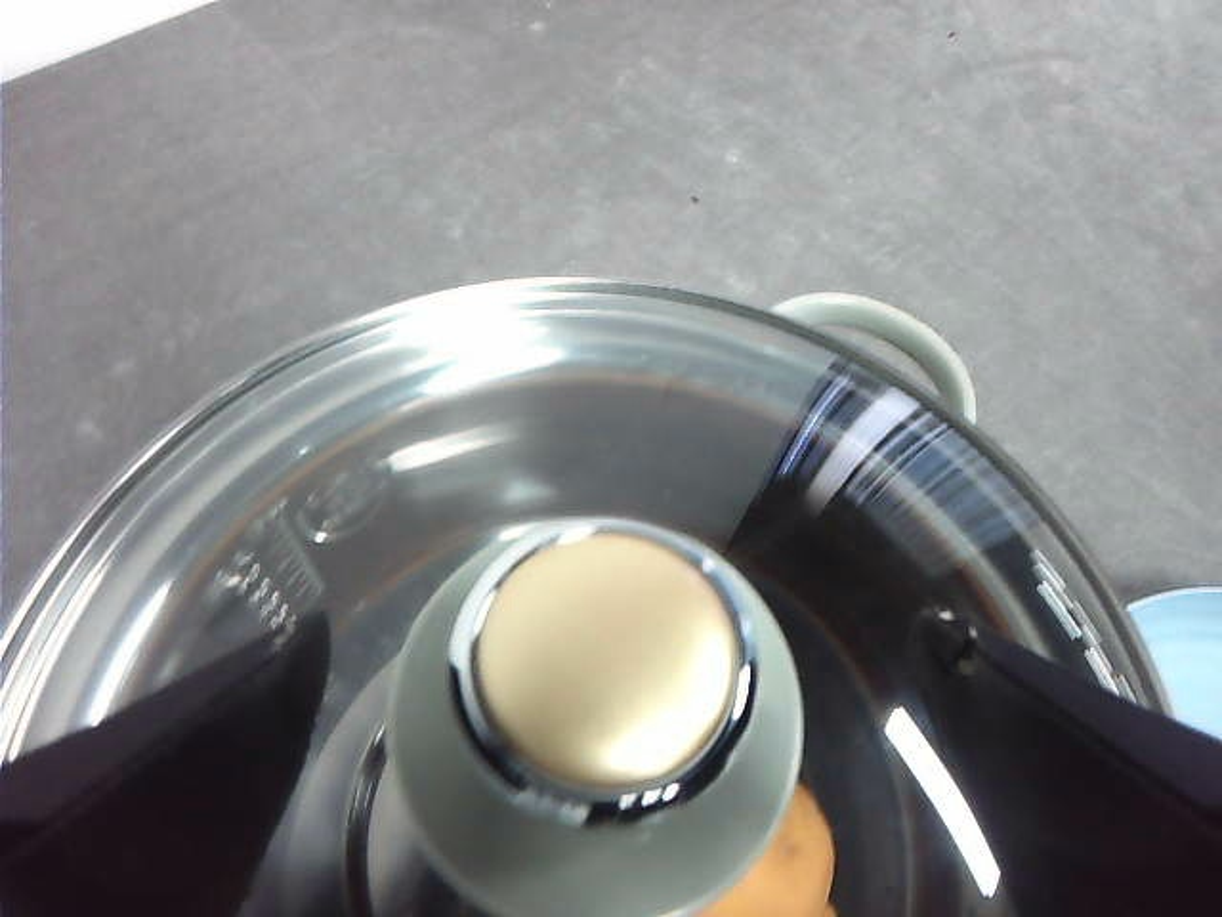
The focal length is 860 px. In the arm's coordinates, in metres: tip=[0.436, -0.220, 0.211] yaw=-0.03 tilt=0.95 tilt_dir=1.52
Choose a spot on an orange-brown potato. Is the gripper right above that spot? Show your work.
Orange-brown potato: pixel (787, 883)
Spot straight below the gripper: (624, 634)
Error right in the picture ≈ 0.041 m
Error up in the picture ≈ -0.020 m
Picture right, in the arm's axes = (cos(yaw), sin(yaw)) = (cos(-0.03), sin(-0.03)) = (1.000, -0.030)
Picture up, in the arm's axes = (-sin(yaw), cos(yaw)) = (0.030, 1.000)
Move = error right × picture right + error up × picture up = 0.041 × (1.000, -0.030) + (-0.020) × (0.030, 1.000) = (0.040, -0.021) m
New position = tip + move = (0.436, -0.220) + (0.040, -0.021) = (0.476, -0.241) m
Distance to move = √(0.040² + (-0.021)²) = 0.045 m
Lined up (within 0.02 m)? 0.045 ≥ 0.02, so no
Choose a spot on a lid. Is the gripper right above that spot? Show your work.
Lid: pixel (392, 463)
Spot straight below the gripper: (624, 634)
Error right in the picture ≈ -0.058 m
Error up in the picture ≈ 0.071 m
Picture right, in the arm's axes = (cos(yaw), sin(yaw)) = (cos(-0.03), sin(-0.03)) = (1.000, -0.030)
Picture up, in the arm's axes = (-sin(yaw), cos(yaw)) = (0.030, 1.000)
Move = error right × picture right + error up × picture up = -0.058 × (1.000, -0.030) + 0.071 × (0.030, 1.000) = (-0.056, 0.073) m
New position = tip + move = (0.436, -0.220) + (-0.056, 0.073) = (0.380, -0.147) m
Distance to move = √((-0.056)² + 0.073²) = 0.092 m
Lined up (within 0.02 m)? 0.092 ≥ 0.02, so no
